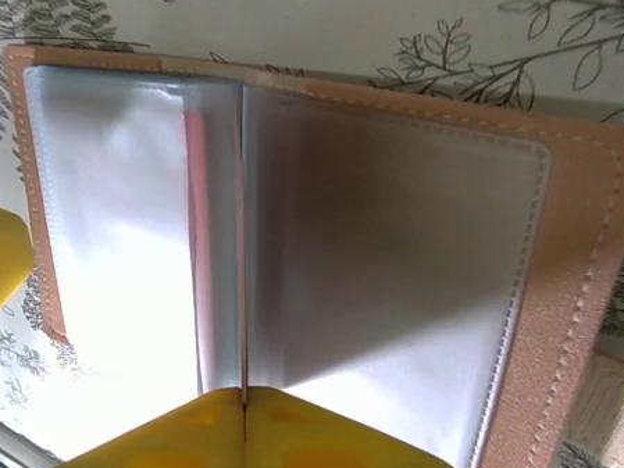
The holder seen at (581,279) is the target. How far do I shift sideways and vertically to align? 0.060 m to the right; 0.020 m up
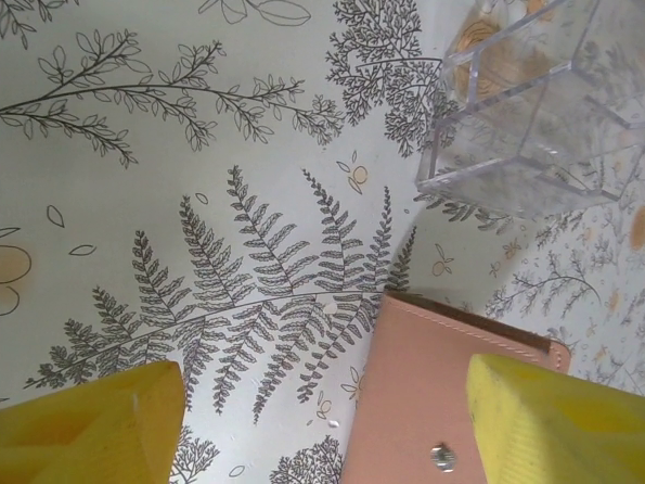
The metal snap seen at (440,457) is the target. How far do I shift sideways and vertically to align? 0.045 m to the right; 0.076 m down
